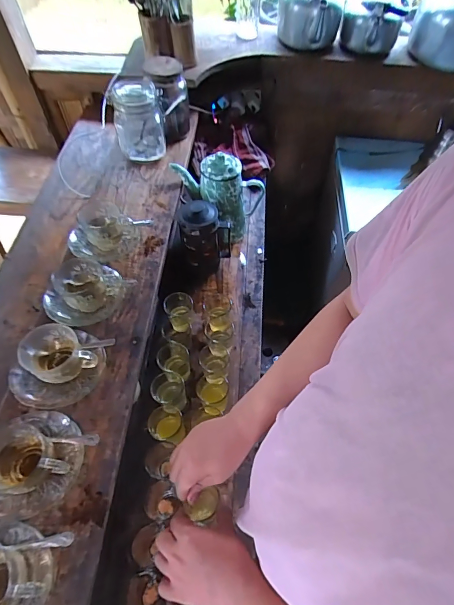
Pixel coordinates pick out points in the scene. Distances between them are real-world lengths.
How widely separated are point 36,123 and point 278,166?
2.809ft

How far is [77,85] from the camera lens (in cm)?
125.8

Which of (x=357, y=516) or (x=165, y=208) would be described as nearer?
(x=357, y=516)

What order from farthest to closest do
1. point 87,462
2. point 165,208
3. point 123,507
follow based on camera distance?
point 165,208 > point 123,507 > point 87,462

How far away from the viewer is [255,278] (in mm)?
906

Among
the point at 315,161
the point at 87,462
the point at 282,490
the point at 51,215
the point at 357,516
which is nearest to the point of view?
the point at 357,516

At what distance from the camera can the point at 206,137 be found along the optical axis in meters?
1.182

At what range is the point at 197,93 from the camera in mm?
1061

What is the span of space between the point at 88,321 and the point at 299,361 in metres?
0.381

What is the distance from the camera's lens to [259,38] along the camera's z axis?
1.121 metres

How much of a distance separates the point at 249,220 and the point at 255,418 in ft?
2.055

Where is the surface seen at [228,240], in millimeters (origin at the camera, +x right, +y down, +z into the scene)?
(11, -153, 934)

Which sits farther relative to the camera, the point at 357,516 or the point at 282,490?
the point at 282,490

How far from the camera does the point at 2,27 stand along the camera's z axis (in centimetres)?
115.9

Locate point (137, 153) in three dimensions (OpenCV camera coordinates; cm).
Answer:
(-21.0, -35.7, 93.2)

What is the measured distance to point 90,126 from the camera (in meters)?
1.216

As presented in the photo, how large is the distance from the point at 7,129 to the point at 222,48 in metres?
0.843

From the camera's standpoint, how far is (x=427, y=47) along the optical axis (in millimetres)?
1045

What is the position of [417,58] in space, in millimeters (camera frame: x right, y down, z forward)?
(567, -715, 1066)

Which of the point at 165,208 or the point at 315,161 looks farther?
the point at 315,161

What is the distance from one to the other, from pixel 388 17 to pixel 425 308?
112.9 cm

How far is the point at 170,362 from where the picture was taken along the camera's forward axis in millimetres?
748

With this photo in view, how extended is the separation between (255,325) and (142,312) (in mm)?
265
